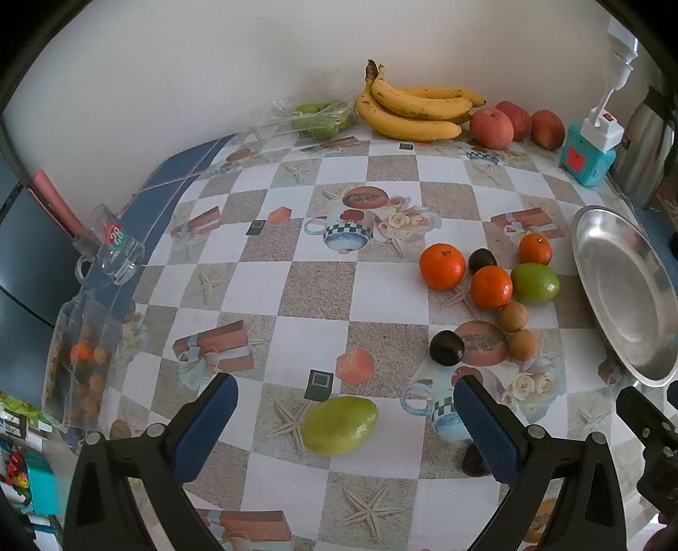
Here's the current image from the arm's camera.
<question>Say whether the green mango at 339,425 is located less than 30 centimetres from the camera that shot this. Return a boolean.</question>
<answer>true</answer>
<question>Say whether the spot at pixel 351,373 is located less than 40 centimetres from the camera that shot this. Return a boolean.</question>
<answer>true</answer>
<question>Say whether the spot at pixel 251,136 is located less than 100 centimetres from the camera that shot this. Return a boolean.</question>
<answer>true</answer>
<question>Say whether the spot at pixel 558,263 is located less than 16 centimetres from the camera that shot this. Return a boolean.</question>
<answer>false</answer>
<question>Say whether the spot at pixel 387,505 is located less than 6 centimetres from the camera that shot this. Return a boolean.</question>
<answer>false</answer>
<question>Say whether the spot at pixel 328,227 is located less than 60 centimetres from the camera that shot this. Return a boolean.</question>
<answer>true</answer>
